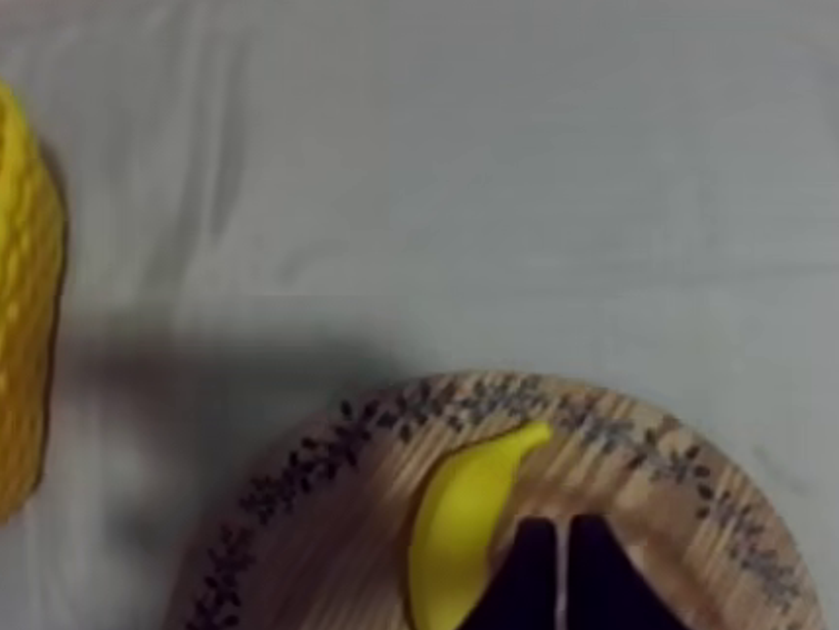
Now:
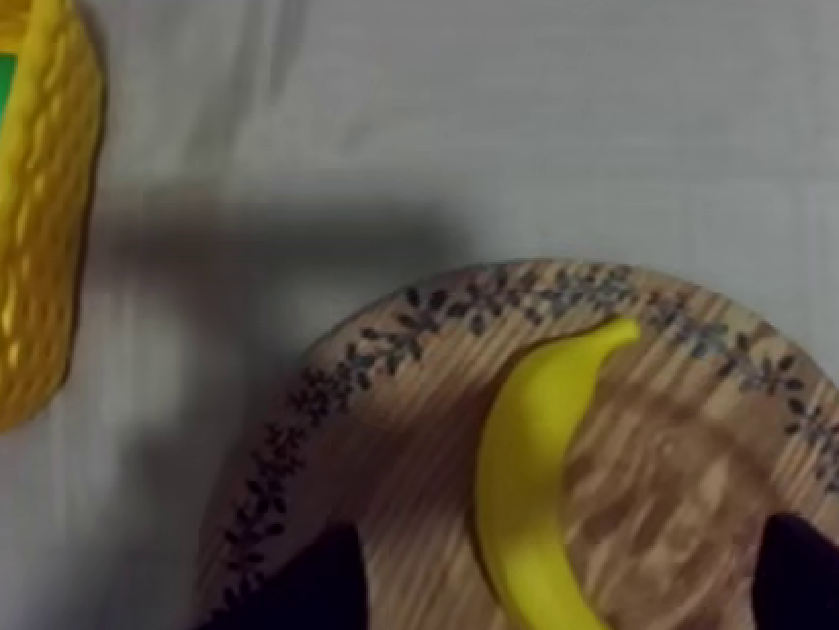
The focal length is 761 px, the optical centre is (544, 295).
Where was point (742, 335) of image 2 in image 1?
[649, 431]
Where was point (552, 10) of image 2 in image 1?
[464, 142]
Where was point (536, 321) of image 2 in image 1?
[458, 428]
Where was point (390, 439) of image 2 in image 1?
[331, 537]
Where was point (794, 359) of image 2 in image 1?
[700, 448]
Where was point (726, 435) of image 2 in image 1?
[641, 522]
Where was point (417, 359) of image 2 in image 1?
[353, 464]
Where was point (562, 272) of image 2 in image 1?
[479, 383]
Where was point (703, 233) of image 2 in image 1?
[608, 339]
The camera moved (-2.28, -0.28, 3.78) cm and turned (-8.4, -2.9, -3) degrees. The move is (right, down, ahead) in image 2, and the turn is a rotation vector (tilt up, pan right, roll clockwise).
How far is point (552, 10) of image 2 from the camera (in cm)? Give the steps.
In image 1: (464, 142)
Lens distortion: too large to triangulate
Depth: about 37.8 cm
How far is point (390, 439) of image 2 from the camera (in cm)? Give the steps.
In image 1: (331, 537)
Lens distortion: too large to triangulate
Depth: about 33.5 cm
